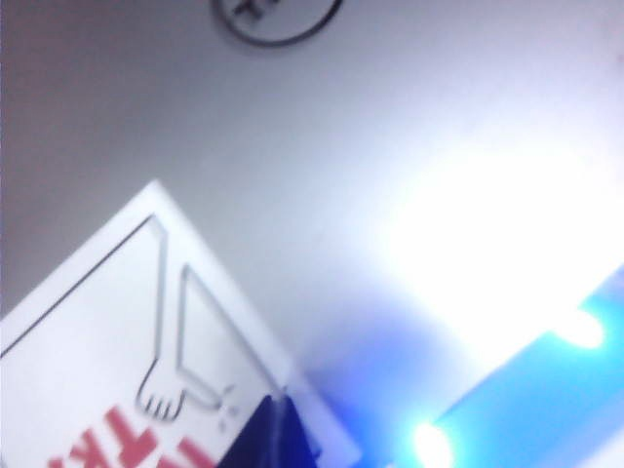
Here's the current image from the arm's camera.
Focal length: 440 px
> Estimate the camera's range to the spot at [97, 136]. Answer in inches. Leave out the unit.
6.4
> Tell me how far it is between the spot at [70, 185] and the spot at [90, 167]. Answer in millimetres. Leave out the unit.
10
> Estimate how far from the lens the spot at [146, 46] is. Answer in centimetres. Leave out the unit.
16.0
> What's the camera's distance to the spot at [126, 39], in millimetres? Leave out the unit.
160
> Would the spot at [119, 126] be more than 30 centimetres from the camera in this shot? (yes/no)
No.
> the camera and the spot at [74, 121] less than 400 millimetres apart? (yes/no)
Yes.
